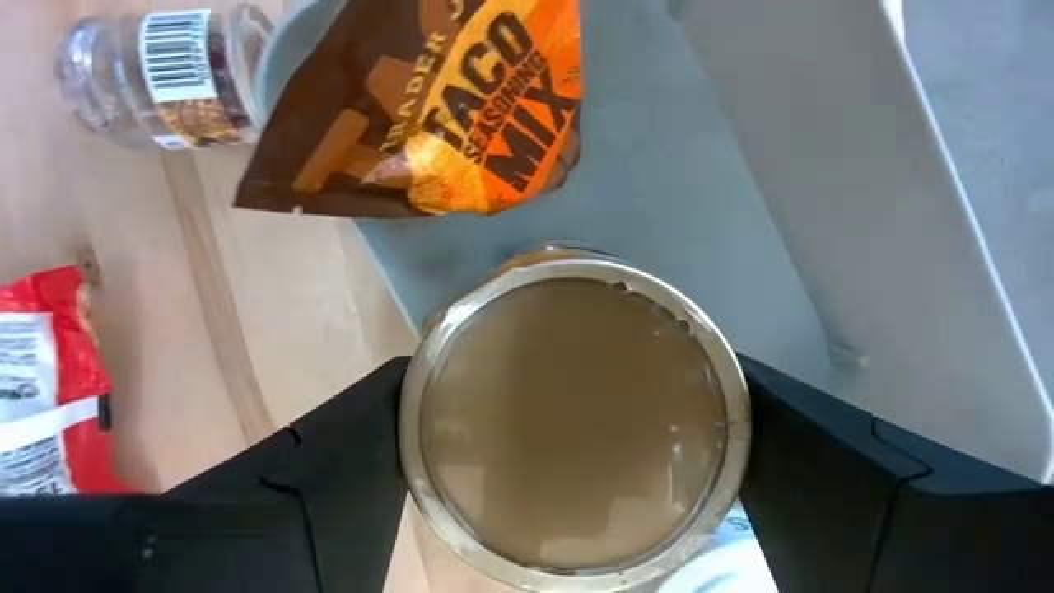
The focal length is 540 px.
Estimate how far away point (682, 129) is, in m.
0.20
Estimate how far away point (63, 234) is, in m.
0.19
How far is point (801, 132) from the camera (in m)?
0.16
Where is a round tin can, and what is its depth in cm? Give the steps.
Pixel: (573, 430)
Edges: (399, 419), (750, 419)
Size in pixels = 750 - 399 = 351 px
Physical size ≈ 5.8 cm
Distance from the camera = focal length × physical size / size in pixels = 540 × 5.8 / 351 = 8.9 cm
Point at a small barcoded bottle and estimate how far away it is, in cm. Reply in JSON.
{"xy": [157, 74], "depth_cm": 15.1}
